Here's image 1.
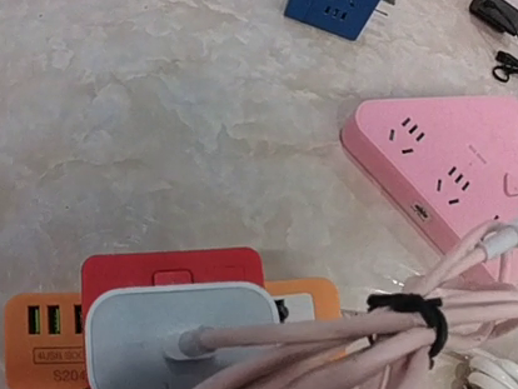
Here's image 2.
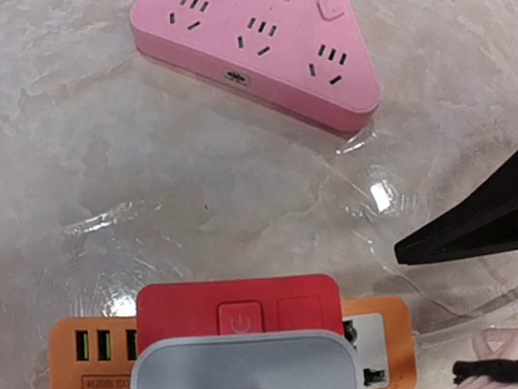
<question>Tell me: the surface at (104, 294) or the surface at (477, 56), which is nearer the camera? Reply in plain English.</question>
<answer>In the depth comparison of the surface at (104, 294) and the surface at (477, 56), the closer one is the surface at (104, 294).</answer>
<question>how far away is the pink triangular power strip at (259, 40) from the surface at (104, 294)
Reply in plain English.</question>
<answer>The vector from the surface at (104, 294) to the pink triangular power strip at (259, 40) has a length of 6.1 inches.</answer>
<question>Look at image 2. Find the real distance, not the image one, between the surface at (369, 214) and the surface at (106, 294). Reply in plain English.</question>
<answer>The straight-line distance between the surface at (369, 214) and the surface at (106, 294) is 5.7 inches.</answer>
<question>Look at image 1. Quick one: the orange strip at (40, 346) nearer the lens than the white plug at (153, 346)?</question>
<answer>no</answer>
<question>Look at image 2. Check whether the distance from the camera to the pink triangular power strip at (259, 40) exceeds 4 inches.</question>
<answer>yes</answer>
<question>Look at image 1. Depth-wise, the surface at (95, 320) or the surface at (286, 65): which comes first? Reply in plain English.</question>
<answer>For the surface at (95, 320) versus the surface at (286, 65), closer to the camera is the surface at (95, 320).</answer>
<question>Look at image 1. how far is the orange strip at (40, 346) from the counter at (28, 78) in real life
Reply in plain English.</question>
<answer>From the counter at (28, 78) to the orange strip at (40, 346) it is 6.7 inches.</answer>
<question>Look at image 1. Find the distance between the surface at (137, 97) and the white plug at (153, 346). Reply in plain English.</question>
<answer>The real-world distance between the surface at (137, 97) and the white plug at (153, 346) is approximately 8.0 inches.</answer>
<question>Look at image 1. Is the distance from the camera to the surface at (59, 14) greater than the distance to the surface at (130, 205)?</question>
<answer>yes</answer>
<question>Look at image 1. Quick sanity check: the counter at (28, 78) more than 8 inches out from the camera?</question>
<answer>yes</answer>
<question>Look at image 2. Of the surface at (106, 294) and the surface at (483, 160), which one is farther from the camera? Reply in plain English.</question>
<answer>Depth comparison of the surface at (483, 160) and the surface at (106, 294): the farther is the surface at (483, 160).</answer>
